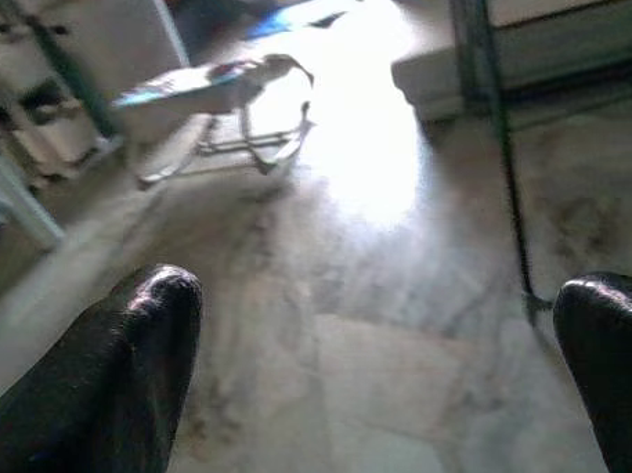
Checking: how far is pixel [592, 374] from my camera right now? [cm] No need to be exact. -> About 9 cm from the camera.
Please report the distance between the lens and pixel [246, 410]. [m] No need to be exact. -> 1.00 m from the camera.
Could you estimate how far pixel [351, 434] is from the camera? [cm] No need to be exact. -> 89 cm, roughly.
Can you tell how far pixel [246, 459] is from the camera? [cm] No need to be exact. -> Roughly 92 cm from the viewpoint.
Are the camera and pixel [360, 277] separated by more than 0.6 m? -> yes
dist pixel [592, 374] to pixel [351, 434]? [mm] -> That's roughly 860 mm.
